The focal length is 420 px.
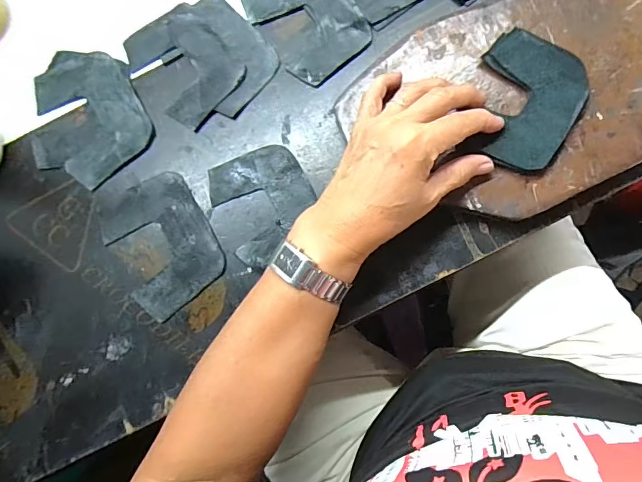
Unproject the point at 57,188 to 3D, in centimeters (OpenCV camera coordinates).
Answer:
(-21.5, -4.4, 37.6)

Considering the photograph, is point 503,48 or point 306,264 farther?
point 503,48

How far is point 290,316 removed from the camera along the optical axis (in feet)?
0.942

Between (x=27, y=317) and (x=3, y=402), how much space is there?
71 millimetres

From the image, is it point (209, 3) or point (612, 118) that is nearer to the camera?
point (612, 118)

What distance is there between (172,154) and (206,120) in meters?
0.040

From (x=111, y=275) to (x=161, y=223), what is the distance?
59mm

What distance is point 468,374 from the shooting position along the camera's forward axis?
0.342 meters

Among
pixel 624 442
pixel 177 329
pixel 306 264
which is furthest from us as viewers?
pixel 177 329

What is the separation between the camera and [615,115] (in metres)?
0.299

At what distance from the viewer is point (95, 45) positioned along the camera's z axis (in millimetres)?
488

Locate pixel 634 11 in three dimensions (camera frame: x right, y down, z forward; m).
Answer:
(0.251, -0.184, 0.305)

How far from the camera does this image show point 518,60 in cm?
30.7

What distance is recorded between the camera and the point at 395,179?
0.877 ft

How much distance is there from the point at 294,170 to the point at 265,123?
0.048 m

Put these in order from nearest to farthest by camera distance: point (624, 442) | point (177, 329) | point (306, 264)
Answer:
point (624, 442) < point (306, 264) < point (177, 329)

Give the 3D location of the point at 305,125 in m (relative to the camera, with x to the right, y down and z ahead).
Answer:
(-0.011, -0.097, 0.357)

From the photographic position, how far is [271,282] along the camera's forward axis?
0.292 metres

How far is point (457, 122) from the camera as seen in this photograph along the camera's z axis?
27.7 centimetres

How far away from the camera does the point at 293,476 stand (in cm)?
42.9

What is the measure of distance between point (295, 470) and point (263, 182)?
0.291m

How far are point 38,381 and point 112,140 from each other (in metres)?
0.207

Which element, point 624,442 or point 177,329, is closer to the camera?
point 624,442
